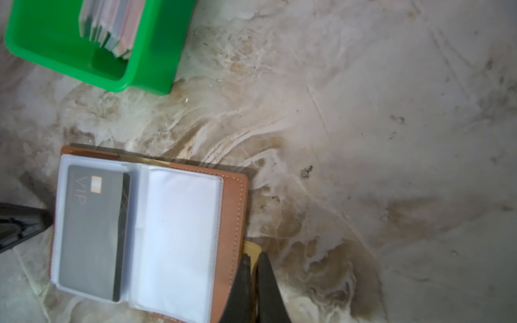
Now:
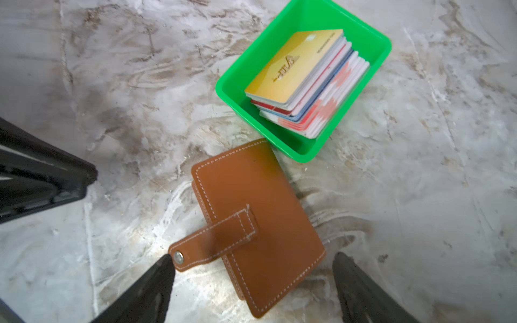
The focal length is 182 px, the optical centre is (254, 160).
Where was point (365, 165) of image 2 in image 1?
[257, 58]
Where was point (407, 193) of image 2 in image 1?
[325, 70]
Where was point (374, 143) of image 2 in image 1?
[264, 20]
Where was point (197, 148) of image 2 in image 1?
[72, 130]
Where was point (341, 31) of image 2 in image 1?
out of view
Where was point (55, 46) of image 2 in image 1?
out of view
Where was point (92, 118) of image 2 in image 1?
out of view
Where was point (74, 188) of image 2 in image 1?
moved
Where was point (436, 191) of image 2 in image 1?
[367, 48]
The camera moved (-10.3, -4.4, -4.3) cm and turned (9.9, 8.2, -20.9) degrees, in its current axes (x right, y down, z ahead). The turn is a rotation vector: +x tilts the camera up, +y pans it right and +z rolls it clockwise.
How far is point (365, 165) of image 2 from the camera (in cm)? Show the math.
Same point in image 1: (257, 58)
Lens distortion: small, but non-square pixels can throw off triangulation
Depth by eye ≈ 17.3 cm
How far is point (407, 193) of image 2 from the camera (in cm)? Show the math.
Same point in image 1: (325, 70)
Lens distortion: small, but non-square pixels can throw off triangulation
Depth by eye ≈ 16.7 cm
